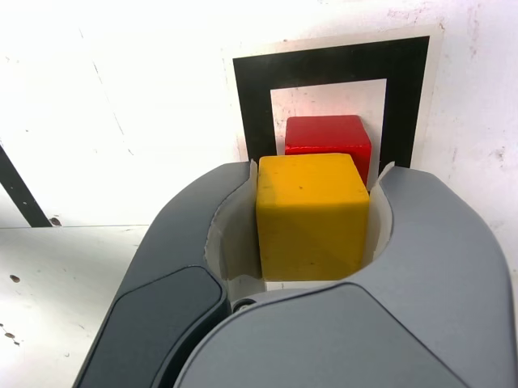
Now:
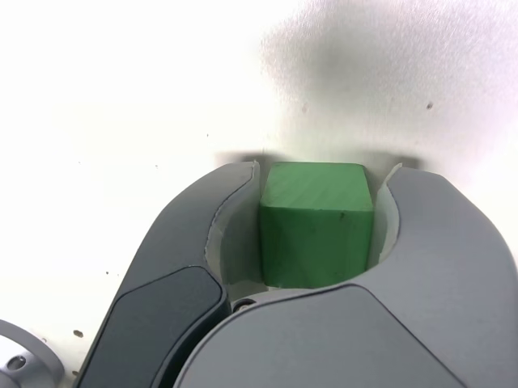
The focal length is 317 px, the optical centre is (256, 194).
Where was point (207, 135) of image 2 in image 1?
out of view
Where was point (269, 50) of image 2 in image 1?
out of view
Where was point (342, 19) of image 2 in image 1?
out of view
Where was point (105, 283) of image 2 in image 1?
out of view
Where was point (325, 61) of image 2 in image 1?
out of view
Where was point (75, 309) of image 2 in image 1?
out of view
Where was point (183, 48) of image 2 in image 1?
out of view
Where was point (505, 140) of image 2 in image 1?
out of view
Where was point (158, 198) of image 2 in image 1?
out of view
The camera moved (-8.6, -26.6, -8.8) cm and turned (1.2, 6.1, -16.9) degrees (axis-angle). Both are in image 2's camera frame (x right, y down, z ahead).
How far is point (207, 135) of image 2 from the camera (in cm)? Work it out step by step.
Match in image 1: out of view, so can't triangulate
Depth ≈ 14.7 cm
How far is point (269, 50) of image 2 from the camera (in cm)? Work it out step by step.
Match in image 1: out of view, so can't triangulate
Depth ≈ 12.3 cm
